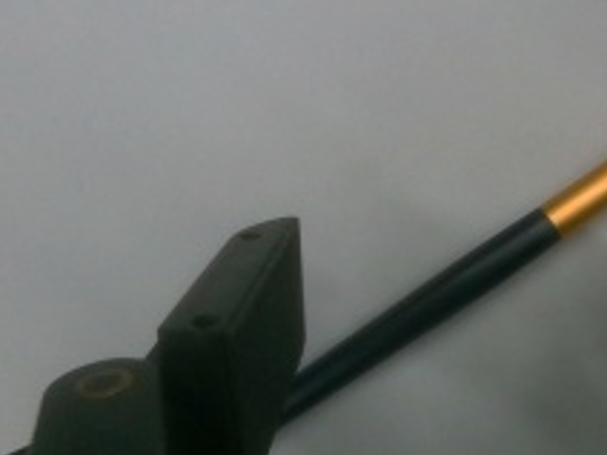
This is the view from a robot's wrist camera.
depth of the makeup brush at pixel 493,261 Roughly 11.1 cm.
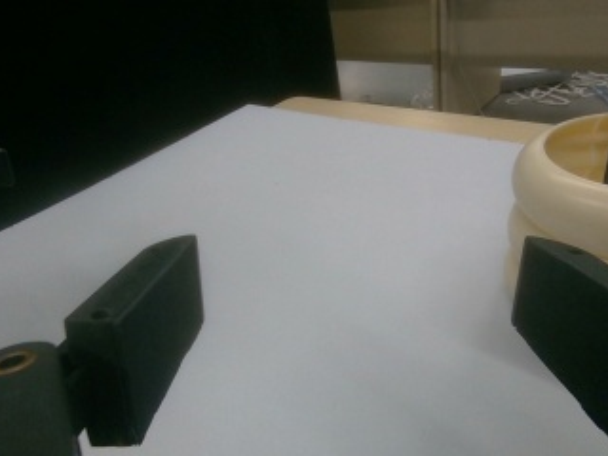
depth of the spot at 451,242 Roughly 31.1 cm.
